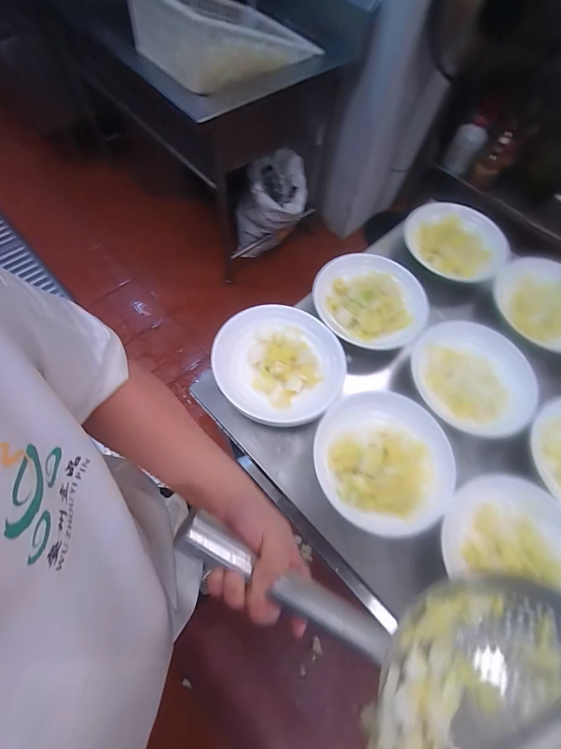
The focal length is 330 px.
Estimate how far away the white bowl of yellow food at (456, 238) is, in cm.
72.7
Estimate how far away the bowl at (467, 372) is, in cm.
60.4
